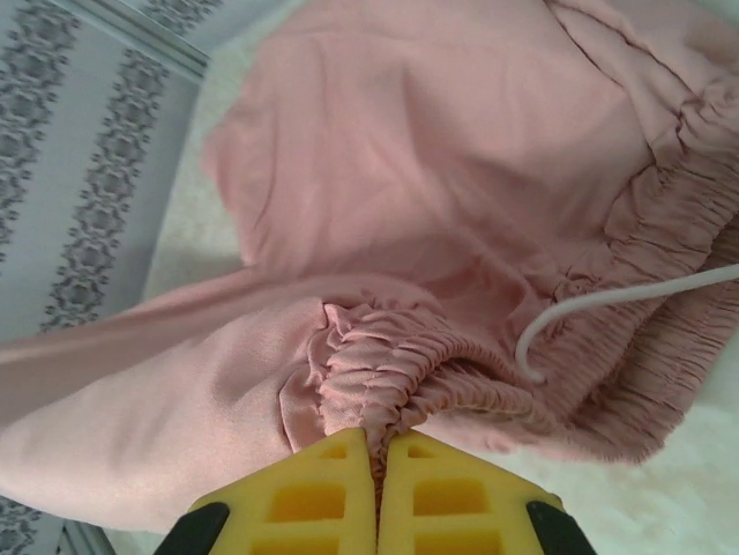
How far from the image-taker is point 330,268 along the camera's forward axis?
35.4cm

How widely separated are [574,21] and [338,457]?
0.836 feet

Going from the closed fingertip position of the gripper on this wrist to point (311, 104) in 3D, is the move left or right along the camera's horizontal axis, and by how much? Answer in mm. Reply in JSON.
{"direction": "left", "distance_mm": 54}

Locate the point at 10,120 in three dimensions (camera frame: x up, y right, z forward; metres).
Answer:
(0.223, -0.496, 0.621)

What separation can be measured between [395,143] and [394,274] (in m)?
0.093

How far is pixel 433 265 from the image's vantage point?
281 millimetres

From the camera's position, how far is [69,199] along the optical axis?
67.1 centimetres

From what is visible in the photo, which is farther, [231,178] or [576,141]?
[231,178]

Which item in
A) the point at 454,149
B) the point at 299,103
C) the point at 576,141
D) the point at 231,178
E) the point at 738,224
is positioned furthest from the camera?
the point at 231,178

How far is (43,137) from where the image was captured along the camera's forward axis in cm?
64.6

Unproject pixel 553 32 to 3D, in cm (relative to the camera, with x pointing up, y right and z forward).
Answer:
(13.5, 10.0, 24.3)

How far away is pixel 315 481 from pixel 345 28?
0.405 meters

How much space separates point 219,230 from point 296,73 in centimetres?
20.6

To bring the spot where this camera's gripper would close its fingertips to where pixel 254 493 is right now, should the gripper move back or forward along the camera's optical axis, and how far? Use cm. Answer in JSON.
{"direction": "back", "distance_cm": 2.7}

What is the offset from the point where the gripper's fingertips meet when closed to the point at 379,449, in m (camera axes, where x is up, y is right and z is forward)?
(0.005, 0.001, -0.012)

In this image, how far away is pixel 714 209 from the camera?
185mm

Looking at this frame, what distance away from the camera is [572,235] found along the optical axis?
231 mm

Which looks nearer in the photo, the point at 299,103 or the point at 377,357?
the point at 377,357

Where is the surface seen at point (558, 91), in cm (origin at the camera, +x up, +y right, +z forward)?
(10.1, 10.0, 23.9)

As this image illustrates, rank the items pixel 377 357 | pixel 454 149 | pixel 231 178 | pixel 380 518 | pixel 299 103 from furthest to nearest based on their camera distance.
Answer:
pixel 231 178
pixel 299 103
pixel 454 149
pixel 377 357
pixel 380 518

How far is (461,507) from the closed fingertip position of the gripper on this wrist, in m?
0.026

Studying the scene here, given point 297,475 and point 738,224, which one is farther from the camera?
point 738,224

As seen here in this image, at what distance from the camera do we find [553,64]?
0.242 meters

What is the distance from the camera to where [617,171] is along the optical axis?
21.8cm

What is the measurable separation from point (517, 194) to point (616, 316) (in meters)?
0.089

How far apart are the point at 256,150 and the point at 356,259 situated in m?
0.207

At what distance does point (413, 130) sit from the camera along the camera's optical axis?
12.15 inches
